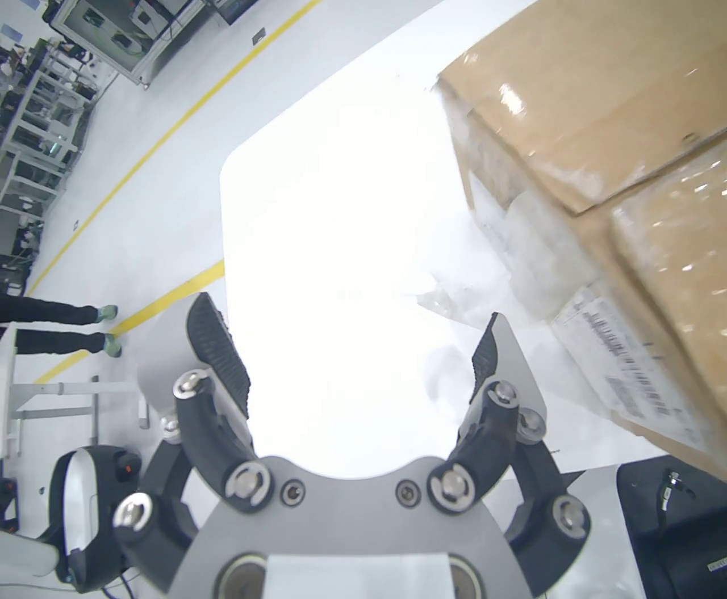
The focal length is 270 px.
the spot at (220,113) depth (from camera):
66.5 inches
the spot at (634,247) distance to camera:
3.6 inches
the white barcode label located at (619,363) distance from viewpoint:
5.5 inches
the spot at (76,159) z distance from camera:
121.1 inches
